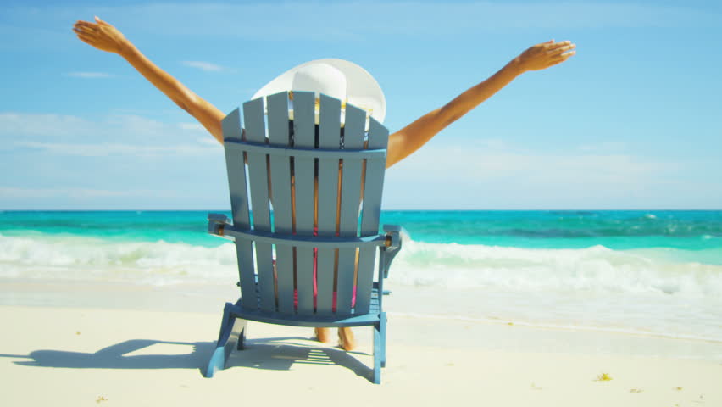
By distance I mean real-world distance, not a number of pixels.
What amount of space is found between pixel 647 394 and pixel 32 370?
3.38m

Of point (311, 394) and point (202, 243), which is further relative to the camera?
point (202, 243)

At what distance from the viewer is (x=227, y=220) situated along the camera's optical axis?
3.06m

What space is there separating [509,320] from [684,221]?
30.1m

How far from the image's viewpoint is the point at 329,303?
9.95ft

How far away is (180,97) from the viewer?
3.30 m

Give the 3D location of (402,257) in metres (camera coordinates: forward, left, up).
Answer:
(13.00, -1.02, -1.31)

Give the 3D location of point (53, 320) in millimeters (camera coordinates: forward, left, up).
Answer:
(4387, 2516, -961)

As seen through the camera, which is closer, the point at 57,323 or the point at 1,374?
the point at 1,374

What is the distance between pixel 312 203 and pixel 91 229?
1042 inches

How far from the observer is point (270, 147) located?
278 cm

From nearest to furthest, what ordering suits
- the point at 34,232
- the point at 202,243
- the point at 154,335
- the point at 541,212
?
the point at 154,335 < the point at 202,243 < the point at 34,232 < the point at 541,212

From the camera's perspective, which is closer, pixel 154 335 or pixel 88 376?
pixel 88 376

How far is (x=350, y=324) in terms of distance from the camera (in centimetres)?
303

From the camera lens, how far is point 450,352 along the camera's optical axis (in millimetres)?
3900

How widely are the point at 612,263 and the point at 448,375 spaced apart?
34.5 feet

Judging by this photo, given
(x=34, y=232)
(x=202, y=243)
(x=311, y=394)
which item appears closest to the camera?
(x=311, y=394)

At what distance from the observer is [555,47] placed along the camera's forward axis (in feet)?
10.2

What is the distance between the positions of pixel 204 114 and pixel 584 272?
8.66 meters

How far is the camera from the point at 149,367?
9.96 feet

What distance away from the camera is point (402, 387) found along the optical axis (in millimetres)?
2889

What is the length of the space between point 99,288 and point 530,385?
18.8 feet

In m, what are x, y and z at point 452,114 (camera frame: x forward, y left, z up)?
(3.23, -0.55, 0.54)
